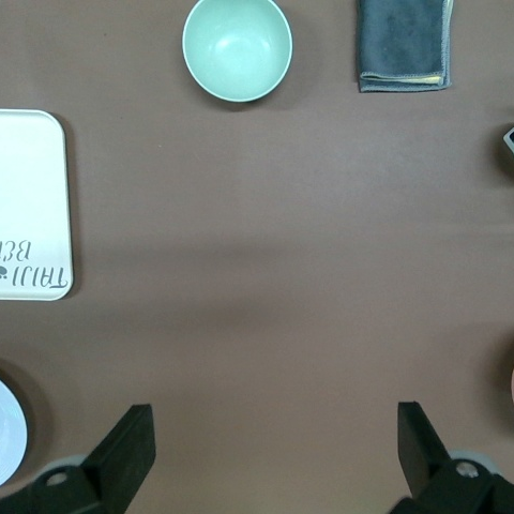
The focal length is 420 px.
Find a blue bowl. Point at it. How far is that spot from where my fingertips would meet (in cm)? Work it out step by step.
Where the fingertips would meet: pixel (277, 409), depth ≈ 16.4 cm
Blue bowl: pixel (236, 40), depth ≈ 54.8 cm
Ahead = object depth − fingertip depth = 54.8 − 16.4 = 38.4 cm
Right of the fingertips ≈ -8.0 cm
Down from the fingertips ≈ -35.1 cm
Straight-line distance = √(ahead² + right² + down²) = √(38.4² + (-8.0)² + (-35.1)²) = 52.6 cm
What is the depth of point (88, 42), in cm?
55.6
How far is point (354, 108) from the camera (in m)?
0.57
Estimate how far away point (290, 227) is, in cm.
59.5
